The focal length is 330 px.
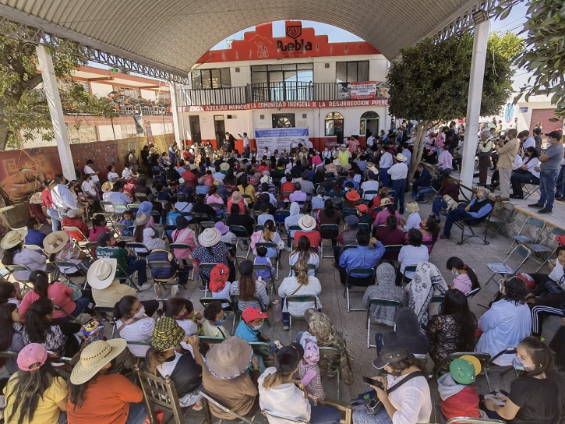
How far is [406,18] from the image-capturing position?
1268 centimetres

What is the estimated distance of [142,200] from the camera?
367 inches

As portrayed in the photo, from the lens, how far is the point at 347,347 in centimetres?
417

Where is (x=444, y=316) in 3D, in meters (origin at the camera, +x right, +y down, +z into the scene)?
(1.68, 1.08, 3.37)

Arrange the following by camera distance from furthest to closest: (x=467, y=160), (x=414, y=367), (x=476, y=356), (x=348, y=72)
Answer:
(x=348, y=72)
(x=467, y=160)
(x=476, y=356)
(x=414, y=367)

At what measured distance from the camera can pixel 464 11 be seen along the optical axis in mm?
8652

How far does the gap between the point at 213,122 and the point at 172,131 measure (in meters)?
3.49

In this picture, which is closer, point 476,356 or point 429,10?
point 476,356

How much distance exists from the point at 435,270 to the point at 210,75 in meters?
21.1

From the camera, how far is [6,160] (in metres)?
8.85

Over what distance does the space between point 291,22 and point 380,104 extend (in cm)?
723

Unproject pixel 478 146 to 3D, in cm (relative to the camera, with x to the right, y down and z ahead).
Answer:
(572, -189, 944)

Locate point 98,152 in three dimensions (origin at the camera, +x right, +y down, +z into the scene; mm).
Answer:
(-7403, -2400, 13393)

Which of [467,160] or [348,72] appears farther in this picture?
[348,72]

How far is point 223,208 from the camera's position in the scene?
8142 mm

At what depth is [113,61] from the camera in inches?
497

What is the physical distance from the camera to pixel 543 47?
2.65 meters

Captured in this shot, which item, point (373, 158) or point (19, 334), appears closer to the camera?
point (19, 334)

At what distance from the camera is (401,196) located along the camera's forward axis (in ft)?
29.6

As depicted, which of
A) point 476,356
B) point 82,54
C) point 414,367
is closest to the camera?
point 414,367

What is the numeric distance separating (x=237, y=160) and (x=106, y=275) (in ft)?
32.5

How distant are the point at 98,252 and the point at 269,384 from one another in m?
4.09

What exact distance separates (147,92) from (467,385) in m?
37.2
